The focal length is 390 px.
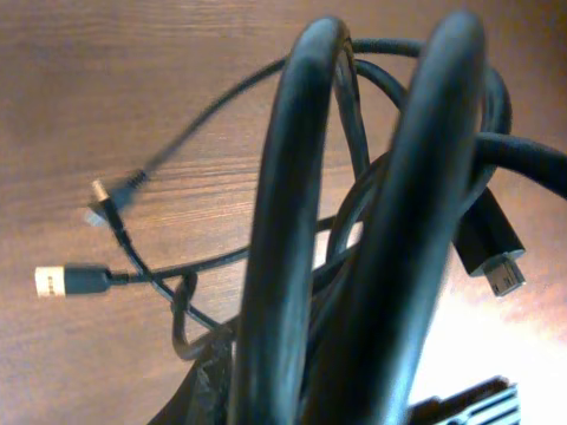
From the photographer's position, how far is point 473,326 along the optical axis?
1.775 ft

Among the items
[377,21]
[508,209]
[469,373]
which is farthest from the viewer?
[508,209]

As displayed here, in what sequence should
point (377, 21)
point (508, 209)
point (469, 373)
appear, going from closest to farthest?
point (377, 21) < point (469, 373) < point (508, 209)

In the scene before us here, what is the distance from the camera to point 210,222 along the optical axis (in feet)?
1.319

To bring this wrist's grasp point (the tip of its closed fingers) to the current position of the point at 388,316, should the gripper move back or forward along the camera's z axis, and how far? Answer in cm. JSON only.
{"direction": "back", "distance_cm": 4.3}

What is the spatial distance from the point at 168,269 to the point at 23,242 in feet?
0.441

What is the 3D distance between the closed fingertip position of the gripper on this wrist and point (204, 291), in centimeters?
31.6

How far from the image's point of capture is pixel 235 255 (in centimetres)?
41.1

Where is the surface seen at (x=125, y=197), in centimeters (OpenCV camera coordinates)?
(-15.6, -1.5, 37.0)

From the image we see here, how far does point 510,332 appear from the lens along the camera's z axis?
56.9 centimetres

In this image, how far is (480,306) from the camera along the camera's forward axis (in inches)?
21.53

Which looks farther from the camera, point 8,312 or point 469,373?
point 469,373

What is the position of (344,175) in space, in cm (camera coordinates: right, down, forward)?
(7.2, -4.5, 46.7)

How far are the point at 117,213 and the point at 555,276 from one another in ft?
2.076

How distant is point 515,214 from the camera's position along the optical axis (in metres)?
0.579

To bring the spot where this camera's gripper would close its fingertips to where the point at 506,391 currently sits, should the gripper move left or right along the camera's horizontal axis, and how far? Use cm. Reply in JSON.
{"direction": "right", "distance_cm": 31.0}

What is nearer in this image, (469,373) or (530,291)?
(469,373)

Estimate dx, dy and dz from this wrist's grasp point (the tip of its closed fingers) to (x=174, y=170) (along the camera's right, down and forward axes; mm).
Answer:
(-105, -77, 294)

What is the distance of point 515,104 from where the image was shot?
0.584 metres

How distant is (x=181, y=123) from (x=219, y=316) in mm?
207

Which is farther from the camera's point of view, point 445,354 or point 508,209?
point 508,209

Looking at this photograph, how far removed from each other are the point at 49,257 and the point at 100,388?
0.444 feet

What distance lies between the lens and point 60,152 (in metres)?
0.348

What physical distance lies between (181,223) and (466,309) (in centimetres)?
40.0

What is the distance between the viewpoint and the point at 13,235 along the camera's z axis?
330mm

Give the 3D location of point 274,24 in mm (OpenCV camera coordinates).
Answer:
(-11, -216, 438)

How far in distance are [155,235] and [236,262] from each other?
0.297ft
